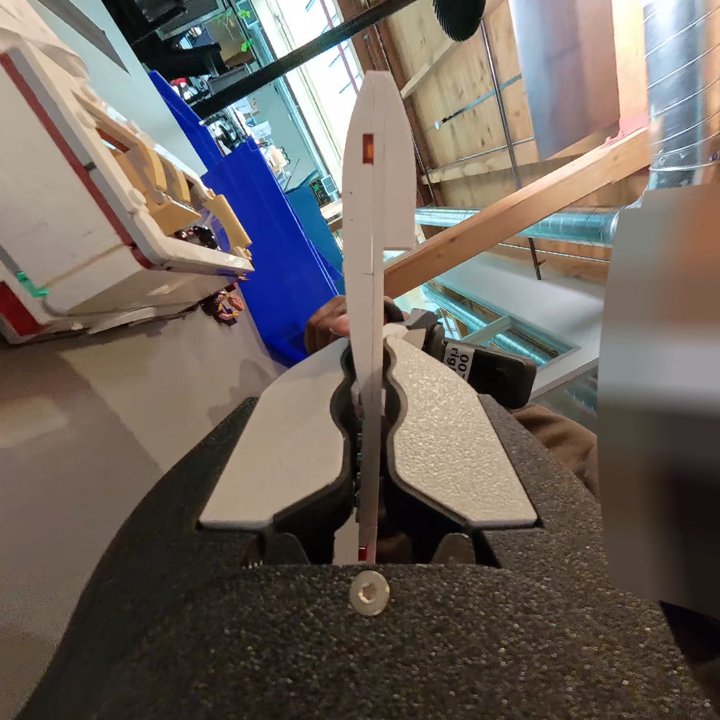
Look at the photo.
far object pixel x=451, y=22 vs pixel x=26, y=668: Pixel x=451, y=22
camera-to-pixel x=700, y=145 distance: 1.46 m
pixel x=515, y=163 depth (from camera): 3.30 m
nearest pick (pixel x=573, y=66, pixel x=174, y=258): Pixel x=174, y=258
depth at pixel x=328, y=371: 0.11 m
